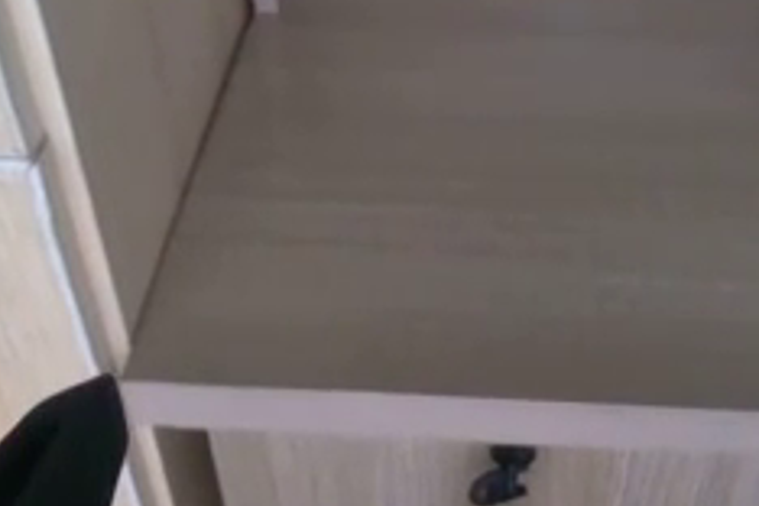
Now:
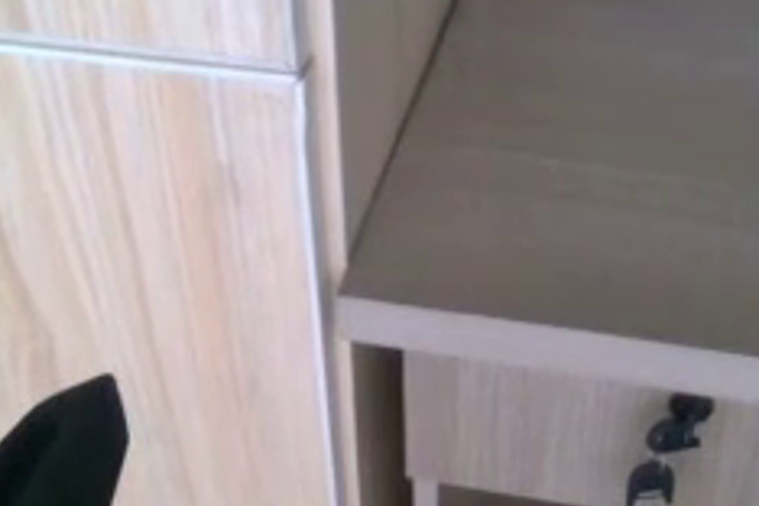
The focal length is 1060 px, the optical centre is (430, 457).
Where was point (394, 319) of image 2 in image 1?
[189, 400]
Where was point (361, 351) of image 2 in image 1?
[164, 435]
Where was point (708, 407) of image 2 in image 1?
[530, 455]
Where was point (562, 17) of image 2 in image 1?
[352, 48]
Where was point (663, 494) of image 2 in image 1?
out of view
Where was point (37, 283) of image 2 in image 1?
out of view
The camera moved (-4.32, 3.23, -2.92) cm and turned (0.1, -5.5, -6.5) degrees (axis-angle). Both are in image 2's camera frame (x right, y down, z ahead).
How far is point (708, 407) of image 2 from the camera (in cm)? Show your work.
Match in image 1: (530, 455)
Lens distortion: small
With the camera's turn undone = (530, 455) rotated by (-0.1, 5.5, 6.5) degrees = (633, 474)
Shift in x = 633 − 708 = -75 px
Pixels from centre = 633 − 430 = 203 px
Depth = (focal length × move right − pixels from centre × move ahead) ÷ shift = (1060 × (-4.32) − 203 × (-2.92)) ÷ (-75) = (-4579.2 − (-592.76)) ÷ (-75) = -3986.44 ÷ (-75) = 53.2 cm
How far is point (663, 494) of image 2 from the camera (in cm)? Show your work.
Match in image 1: out of view, so can't triangulate
Depth by eye ≈ 55.2 cm
